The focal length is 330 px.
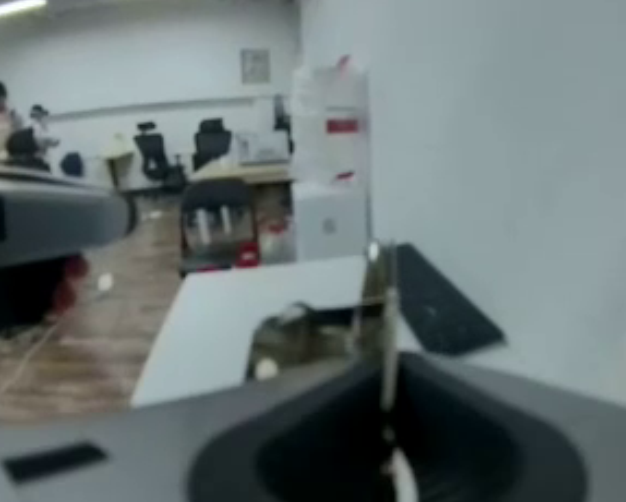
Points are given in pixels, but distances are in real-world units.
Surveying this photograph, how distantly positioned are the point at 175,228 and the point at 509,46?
4036 millimetres

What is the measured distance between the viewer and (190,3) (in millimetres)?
4313

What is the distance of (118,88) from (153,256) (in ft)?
11.703

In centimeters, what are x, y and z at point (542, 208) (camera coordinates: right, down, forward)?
(30.4, -4.9, 36.2)

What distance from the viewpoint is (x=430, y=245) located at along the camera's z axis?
769mm

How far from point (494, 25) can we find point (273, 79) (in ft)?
17.607

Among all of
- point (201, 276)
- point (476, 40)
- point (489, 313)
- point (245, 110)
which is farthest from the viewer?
point (245, 110)

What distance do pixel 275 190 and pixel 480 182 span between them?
4.869 m

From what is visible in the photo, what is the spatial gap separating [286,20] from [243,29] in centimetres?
72.7

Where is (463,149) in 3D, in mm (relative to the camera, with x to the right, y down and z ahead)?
(277, -187, 540)

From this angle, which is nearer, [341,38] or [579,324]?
[579,324]

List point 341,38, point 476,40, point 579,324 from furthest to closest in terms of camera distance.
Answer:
point 341,38 → point 476,40 → point 579,324

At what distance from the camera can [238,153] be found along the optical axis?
2.835 metres

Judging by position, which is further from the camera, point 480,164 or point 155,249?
point 155,249

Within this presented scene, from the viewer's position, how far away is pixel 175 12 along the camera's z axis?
435.5 cm

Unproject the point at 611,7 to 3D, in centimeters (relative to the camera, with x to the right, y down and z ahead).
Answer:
(28.9, -24.0, 17.7)

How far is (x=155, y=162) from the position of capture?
5.165 m

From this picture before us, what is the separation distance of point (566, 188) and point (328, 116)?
1.028 metres

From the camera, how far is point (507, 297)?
18.90 inches

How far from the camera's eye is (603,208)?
262mm

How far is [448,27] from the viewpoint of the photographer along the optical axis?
0.504m

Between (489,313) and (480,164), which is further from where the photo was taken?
(489,313)

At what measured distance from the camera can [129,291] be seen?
2.504 m
